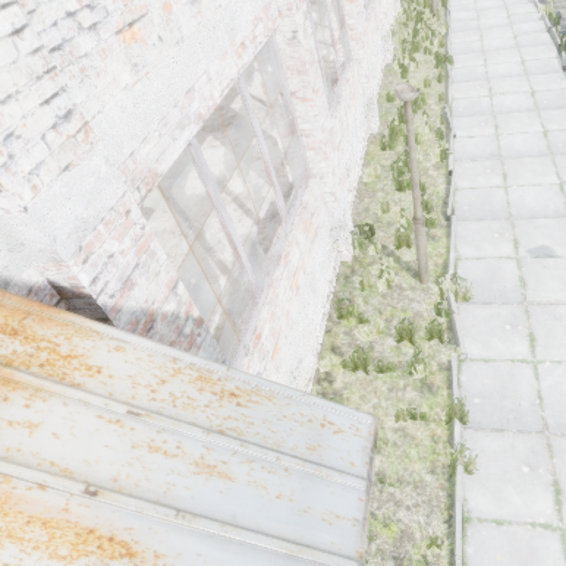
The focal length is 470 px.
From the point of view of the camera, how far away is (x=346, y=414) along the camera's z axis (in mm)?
2133

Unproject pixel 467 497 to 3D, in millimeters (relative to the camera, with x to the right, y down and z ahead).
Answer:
(2065, 2356, 5201)

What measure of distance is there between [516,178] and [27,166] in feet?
28.7

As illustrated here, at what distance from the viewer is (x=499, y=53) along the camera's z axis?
41.4 ft

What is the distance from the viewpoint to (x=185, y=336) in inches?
133

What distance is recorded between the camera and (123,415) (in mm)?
1908

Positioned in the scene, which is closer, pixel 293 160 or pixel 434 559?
pixel 434 559

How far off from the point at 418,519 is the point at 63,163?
16.2ft

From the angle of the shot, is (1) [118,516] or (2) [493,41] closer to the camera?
(1) [118,516]

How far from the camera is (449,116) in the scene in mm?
10569

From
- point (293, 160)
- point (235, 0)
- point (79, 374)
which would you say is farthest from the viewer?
point (293, 160)

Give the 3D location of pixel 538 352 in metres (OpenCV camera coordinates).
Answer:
(3.49, 0.93, 6.06)

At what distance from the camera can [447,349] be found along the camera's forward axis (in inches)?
256

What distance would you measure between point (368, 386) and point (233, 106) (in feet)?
25.8

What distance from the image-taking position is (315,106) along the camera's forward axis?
20.5 feet

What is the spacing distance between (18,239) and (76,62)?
1072 millimetres

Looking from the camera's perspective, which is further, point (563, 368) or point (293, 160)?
point (293, 160)

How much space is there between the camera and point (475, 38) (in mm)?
13756

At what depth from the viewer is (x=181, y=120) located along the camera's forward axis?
363 cm

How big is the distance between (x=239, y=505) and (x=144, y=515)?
32 cm

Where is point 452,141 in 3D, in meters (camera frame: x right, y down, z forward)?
(3.80, -3.18, 9.81)

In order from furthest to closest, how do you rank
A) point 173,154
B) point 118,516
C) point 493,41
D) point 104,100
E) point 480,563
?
point 493,41 > point 480,563 > point 173,154 > point 104,100 > point 118,516

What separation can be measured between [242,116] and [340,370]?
672cm
